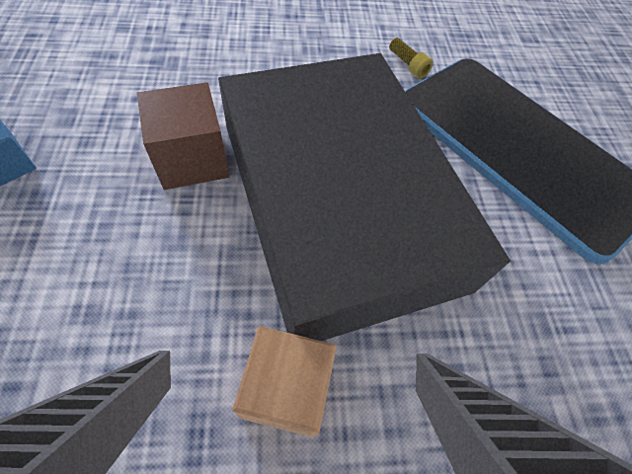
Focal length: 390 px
How far would I have to move to get from the block seen at (285, 381) to the cube seen at (183, 135) in a straight line? Measure in m. -> About 0.125 meters.
Distance, the box seen at (353, 197) to the phone seen at (530, 157)? Measure in m. -> About 0.134 meters.
Tell me how far it is between the surface at (569, 51) and the bolt seen at (411, 58). Measure in m. -> About 0.141 meters.
distance from the surface at (354, 393) to the surface at (23, 294)? Measure in m. -> About 0.160 meters.
Tell me if the box seen at (353, 197) is beyond 0.11 meters from the camera. Write 1 for yes and 0 for no. -> 1
